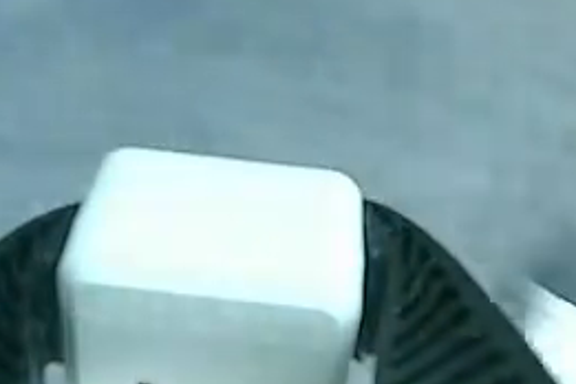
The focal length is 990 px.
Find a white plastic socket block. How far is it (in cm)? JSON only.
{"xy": [210, 299], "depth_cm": 10.9}
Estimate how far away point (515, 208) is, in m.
0.223
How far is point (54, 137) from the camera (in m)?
0.210
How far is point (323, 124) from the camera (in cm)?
21.7
